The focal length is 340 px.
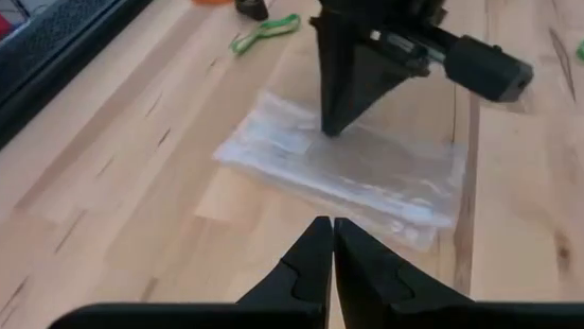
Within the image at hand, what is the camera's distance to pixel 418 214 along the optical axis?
0.713 ft

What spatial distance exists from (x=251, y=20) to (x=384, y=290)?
0.357 meters

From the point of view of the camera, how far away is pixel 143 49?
0.353 m

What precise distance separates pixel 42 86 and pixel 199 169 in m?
0.180

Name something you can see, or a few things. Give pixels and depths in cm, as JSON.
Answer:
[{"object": "bag", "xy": [384, 177], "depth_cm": 23.7}]

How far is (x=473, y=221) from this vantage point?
21.2cm

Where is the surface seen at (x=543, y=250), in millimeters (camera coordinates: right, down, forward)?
(149, 51, 197)

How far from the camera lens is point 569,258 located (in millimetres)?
193

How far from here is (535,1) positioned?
0.347 metres

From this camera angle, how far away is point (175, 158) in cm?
26.3

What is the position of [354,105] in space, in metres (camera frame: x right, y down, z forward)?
(0.043, -0.040, 0.234)

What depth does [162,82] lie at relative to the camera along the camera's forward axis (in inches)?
12.56

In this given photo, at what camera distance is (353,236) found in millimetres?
87

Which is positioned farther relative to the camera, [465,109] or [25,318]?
[465,109]

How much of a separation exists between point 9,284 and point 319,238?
8.97 inches

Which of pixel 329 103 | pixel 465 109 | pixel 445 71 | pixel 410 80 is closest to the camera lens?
pixel 445 71

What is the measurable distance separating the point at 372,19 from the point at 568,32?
10.45 inches
